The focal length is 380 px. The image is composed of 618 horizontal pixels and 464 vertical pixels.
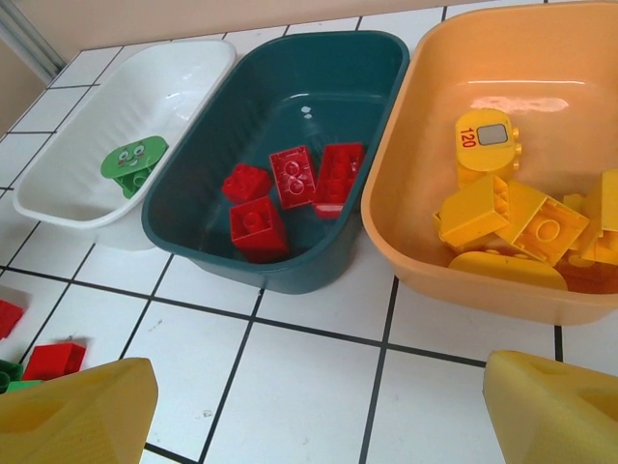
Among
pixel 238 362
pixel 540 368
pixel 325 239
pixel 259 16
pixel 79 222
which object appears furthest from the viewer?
pixel 259 16

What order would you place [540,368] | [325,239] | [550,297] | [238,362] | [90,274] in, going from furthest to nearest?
[90,274] > [238,362] > [325,239] > [550,297] > [540,368]

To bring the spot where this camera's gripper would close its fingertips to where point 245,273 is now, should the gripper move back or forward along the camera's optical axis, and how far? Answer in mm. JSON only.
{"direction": "forward", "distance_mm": 146}

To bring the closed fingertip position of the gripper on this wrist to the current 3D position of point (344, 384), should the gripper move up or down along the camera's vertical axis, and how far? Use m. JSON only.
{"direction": "down", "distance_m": 0.060}

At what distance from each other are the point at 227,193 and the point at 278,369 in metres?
0.160

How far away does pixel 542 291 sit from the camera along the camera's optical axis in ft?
0.575

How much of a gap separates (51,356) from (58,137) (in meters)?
0.218

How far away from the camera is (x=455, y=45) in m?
0.321

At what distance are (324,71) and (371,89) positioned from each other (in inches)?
1.96

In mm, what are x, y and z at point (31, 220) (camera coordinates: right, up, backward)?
(-316, 17, -430)

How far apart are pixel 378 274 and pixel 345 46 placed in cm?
21.3

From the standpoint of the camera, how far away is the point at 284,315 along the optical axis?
281 millimetres

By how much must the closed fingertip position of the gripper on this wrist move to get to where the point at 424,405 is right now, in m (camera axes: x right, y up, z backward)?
(0.067, -0.066, -0.132)

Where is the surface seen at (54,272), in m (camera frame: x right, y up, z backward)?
(-0.252, -0.036, -0.375)

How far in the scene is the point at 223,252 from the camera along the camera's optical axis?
0.324 m

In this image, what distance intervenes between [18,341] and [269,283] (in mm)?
253

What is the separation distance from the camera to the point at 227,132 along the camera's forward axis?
359 mm

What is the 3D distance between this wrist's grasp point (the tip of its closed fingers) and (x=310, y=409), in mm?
167

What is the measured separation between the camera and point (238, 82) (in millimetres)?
363

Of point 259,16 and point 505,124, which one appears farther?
point 259,16

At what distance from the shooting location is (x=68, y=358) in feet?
0.974

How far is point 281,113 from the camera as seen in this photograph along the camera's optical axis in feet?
1.315

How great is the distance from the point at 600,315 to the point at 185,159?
1.002ft

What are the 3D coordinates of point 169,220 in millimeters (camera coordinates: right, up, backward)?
(-111, 12, -302)

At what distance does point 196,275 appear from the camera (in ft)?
1.065

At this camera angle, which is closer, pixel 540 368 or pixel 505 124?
pixel 540 368

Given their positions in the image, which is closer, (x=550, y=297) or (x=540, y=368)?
(x=540, y=368)
